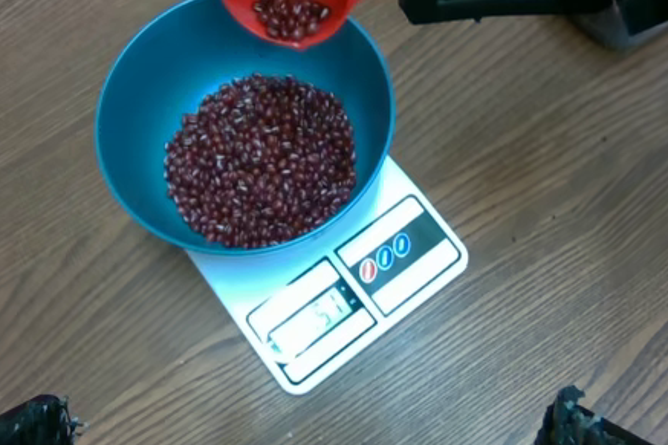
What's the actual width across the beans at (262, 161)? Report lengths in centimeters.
13 cm
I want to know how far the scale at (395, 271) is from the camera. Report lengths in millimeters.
332 mm
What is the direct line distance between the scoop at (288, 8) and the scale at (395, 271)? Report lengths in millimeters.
174 mm
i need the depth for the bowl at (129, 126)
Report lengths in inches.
12 in
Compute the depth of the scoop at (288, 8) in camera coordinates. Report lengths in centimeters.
24 cm
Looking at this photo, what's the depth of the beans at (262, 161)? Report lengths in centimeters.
32 cm
